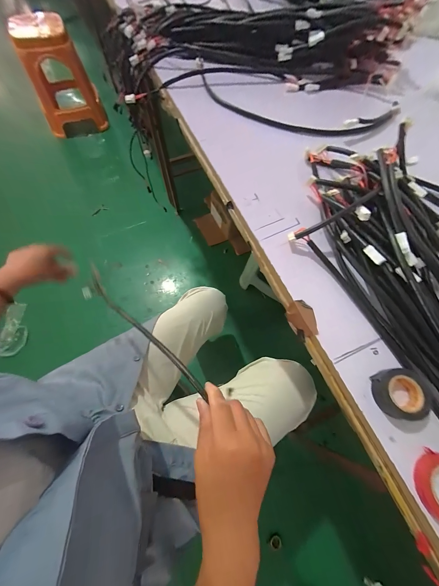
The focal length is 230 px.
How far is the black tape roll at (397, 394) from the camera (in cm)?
25.5
